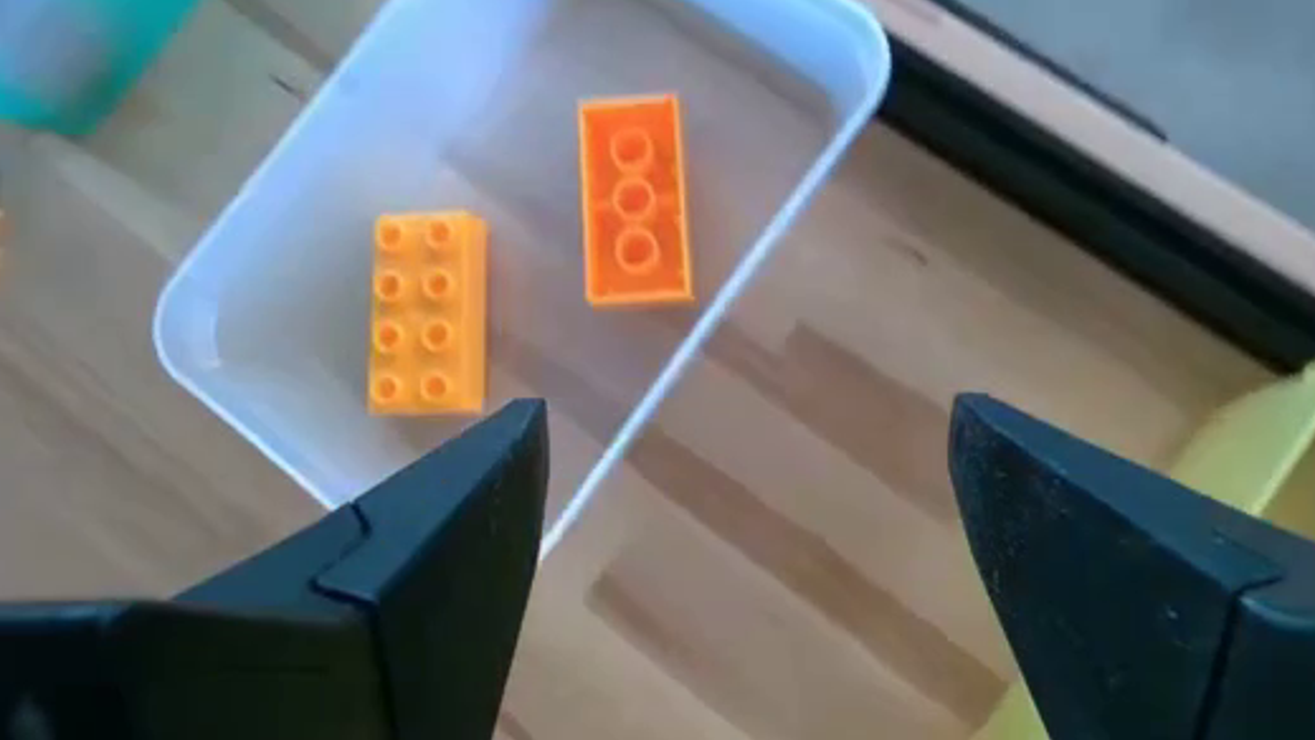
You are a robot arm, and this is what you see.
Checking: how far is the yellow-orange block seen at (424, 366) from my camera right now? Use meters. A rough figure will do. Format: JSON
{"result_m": 0.26}
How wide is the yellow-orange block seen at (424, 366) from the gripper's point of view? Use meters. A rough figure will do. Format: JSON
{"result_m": 0.03}
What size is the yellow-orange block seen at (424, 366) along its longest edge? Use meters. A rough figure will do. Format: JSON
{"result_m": 0.06}
